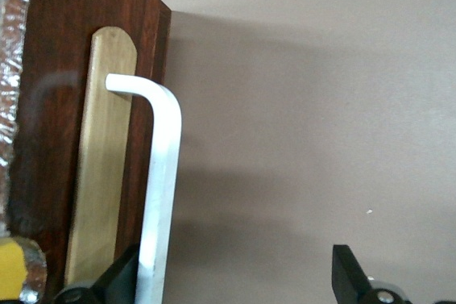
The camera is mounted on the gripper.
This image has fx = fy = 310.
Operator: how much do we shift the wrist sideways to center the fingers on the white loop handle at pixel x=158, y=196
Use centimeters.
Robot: Left: 3.2 centimeters
